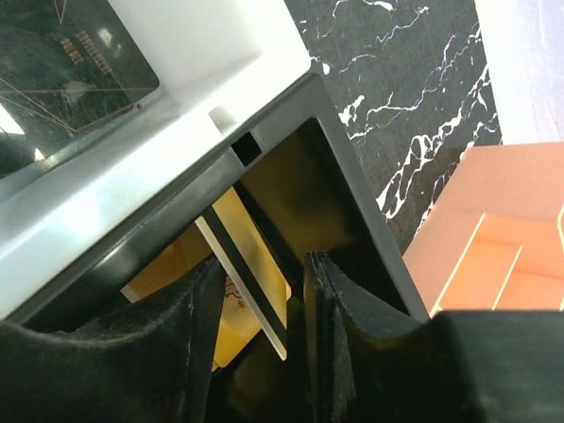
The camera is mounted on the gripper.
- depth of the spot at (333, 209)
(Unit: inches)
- 5.2 inches from the camera.
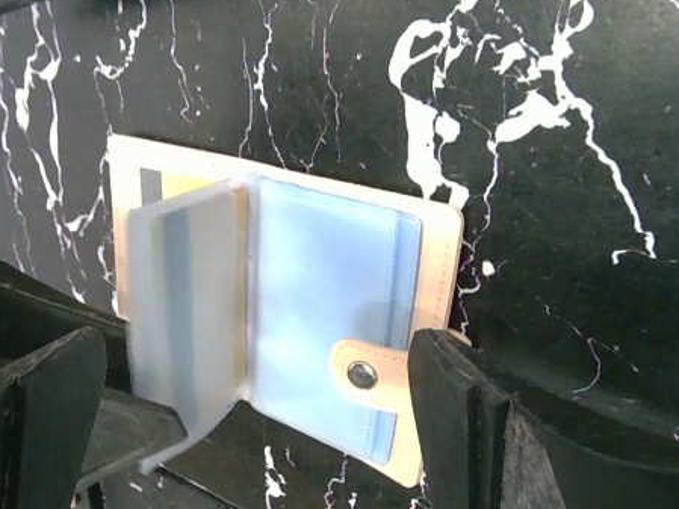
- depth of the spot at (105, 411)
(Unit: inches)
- 6.7 inches from the camera.
